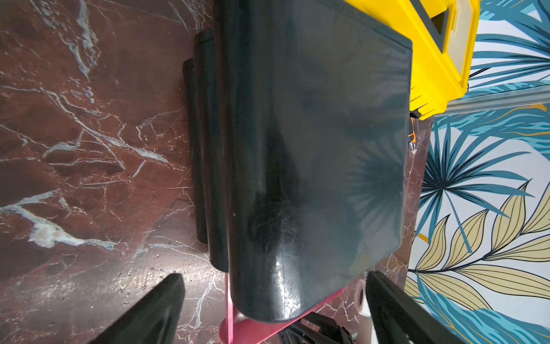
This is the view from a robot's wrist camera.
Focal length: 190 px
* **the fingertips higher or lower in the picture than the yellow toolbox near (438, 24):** lower
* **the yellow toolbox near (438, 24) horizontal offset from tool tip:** 204 millimetres right
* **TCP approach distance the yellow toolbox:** 227 millimetres
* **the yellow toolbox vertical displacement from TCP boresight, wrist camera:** 133 millimetres up
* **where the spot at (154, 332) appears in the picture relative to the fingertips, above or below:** below
